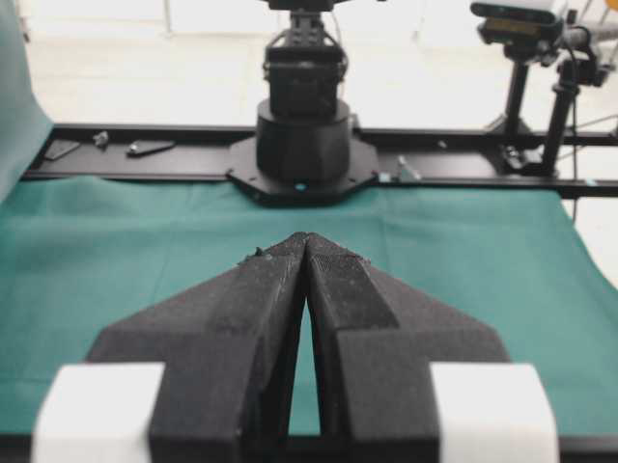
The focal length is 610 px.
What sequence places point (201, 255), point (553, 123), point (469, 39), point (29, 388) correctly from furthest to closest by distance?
point (469, 39)
point (553, 123)
point (201, 255)
point (29, 388)

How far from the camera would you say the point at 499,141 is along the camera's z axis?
0.85 metres

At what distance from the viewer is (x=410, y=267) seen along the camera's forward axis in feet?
1.90

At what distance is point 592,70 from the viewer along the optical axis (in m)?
0.78

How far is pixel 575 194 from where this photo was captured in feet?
2.47

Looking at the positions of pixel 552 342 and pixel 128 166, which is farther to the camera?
pixel 128 166

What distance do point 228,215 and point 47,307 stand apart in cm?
20.7

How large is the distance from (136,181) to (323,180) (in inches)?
8.17

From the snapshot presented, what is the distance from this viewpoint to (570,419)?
0.45m

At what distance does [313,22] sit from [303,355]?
13.85 inches

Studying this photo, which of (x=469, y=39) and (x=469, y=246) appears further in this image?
(x=469, y=39)

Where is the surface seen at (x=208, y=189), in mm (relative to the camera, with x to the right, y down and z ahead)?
(-100, -43, 687)

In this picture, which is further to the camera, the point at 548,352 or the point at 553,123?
the point at 553,123

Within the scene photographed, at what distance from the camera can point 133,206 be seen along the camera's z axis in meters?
0.65

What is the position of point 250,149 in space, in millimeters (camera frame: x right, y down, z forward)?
(-57, -93, 737)

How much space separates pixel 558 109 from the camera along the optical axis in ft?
2.51

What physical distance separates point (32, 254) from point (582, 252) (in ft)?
1.75

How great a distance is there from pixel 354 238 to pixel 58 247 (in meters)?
0.28

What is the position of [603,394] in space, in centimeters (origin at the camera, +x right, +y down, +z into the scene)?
(23.8, 13.0, 47.5)

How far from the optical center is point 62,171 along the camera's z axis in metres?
0.69

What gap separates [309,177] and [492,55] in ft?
9.75

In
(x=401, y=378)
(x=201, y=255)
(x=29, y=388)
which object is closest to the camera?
(x=401, y=378)

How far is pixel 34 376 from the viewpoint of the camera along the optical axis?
447mm
